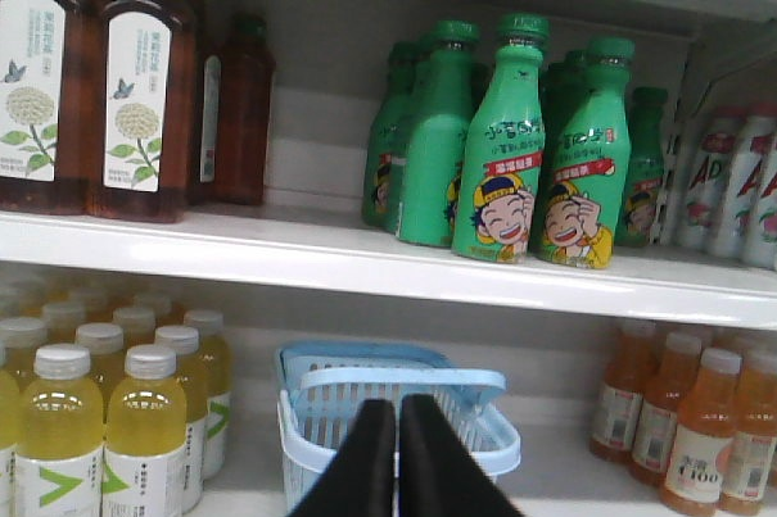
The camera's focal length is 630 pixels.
### Determine whether the basket at pixel <429, 380> is within 19 cm of the end-effector fingertips.
Nope.

